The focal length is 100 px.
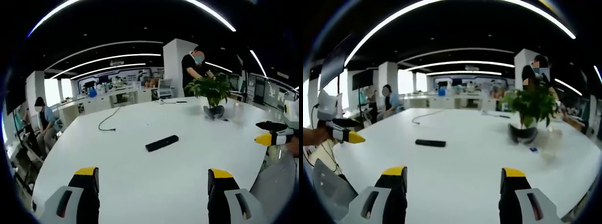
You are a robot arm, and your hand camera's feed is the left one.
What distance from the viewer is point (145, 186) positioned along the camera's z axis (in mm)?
236

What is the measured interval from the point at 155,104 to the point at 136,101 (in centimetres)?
191.9

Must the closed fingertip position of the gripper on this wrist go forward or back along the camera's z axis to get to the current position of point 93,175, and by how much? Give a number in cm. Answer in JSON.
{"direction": "back", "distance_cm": 4.9}

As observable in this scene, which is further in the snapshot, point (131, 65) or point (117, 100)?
point (131, 65)

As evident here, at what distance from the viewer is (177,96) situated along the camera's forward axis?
3.04 meters

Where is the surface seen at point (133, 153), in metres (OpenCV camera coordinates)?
(-0.084, 0.133, 0.373)

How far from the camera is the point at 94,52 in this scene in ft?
8.91

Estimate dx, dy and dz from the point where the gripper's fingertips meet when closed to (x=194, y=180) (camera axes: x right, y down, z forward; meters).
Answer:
(0.121, 0.128, 0.110)

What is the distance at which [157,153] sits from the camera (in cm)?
36.6

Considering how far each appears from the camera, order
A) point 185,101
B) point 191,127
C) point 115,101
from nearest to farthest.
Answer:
1. point 191,127
2. point 185,101
3. point 115,101

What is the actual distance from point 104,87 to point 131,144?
3116mm

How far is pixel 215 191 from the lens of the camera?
0.178 feet

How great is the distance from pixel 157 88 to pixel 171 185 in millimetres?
2804

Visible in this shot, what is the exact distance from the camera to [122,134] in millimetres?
509

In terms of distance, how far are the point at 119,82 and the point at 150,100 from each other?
71.62 inches

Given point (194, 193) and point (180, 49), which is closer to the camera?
point (194, 193)

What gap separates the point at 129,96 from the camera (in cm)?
343.4

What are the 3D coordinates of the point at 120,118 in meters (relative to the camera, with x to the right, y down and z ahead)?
(-0.262, -0.012, 0.729)

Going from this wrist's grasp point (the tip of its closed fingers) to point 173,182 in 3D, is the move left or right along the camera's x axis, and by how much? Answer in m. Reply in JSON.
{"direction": "right", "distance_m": 0.058}

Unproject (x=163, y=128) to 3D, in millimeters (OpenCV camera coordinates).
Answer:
(51, 50, 538)

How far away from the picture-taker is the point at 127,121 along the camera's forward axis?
2.213ft

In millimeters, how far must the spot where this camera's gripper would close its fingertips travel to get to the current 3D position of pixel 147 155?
248

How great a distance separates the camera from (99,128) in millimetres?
587

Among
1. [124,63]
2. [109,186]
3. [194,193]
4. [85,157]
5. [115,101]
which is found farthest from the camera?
[124,63]

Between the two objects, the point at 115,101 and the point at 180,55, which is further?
the point at 115,101

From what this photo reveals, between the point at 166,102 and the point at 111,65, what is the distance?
4.68 m

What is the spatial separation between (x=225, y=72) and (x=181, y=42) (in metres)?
3.29
